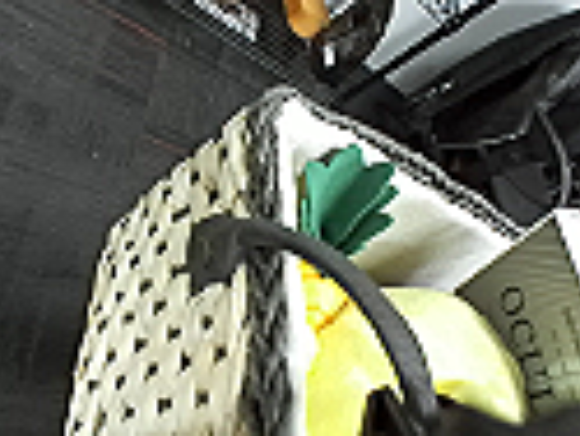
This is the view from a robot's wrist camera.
Q: Estimate how far from the lens the floor near (44, 150) is. No need to be exact. Say it as you would aloud.
A: eighty-seven centimetres
Q: Looking at this photo, is point (197, 39) or point (16, 215) farther from where the picture was taken?
A: point (197, 39)
Q: Estimate the camera's range to point (178, 67). No need to be exact. Say it as you would aloud.
A: one hundred fifteen centimetres
Q: What distance separates point (141, 104) from the floor near (44, 150)? No need to be exact. Say it as you would aloud.
A: twenty-six centimetres
